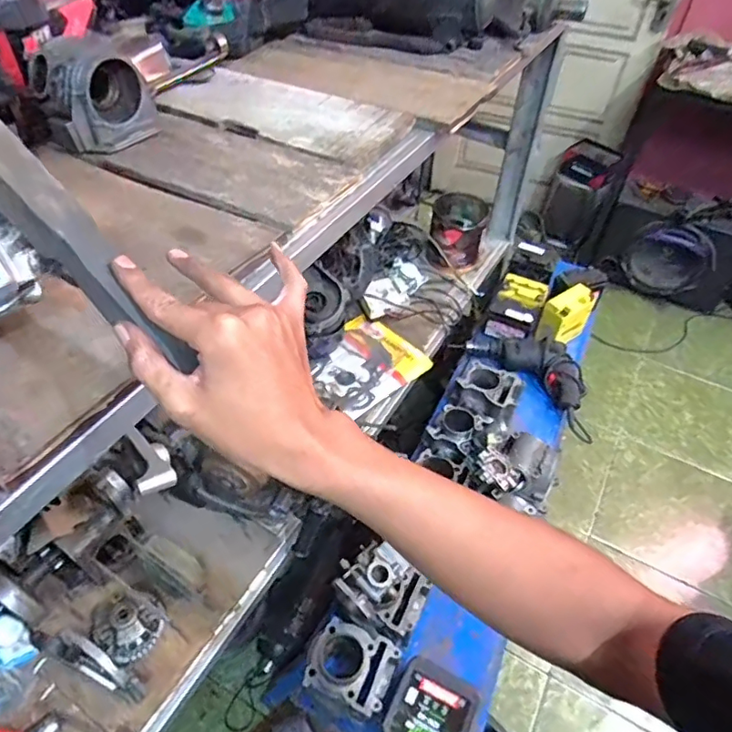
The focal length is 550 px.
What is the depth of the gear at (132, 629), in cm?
83.7
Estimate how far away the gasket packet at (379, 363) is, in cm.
126.0
